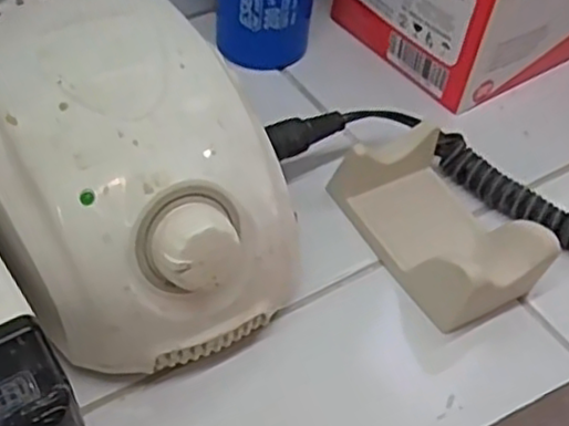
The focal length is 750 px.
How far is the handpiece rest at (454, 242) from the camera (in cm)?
31.2
